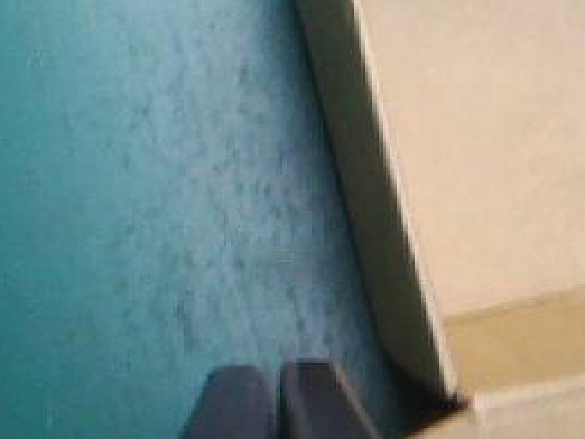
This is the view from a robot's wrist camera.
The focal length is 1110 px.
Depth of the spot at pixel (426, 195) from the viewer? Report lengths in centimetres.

about 39.8 cm

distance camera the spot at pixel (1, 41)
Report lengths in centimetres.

about 40.4 cm

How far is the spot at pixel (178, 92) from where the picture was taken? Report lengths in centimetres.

about 40.4 cm

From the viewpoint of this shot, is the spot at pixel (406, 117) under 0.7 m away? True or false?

true

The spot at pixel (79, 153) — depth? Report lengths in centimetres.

about 39.7 cm

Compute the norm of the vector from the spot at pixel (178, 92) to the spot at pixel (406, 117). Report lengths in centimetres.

about 8.4 cm

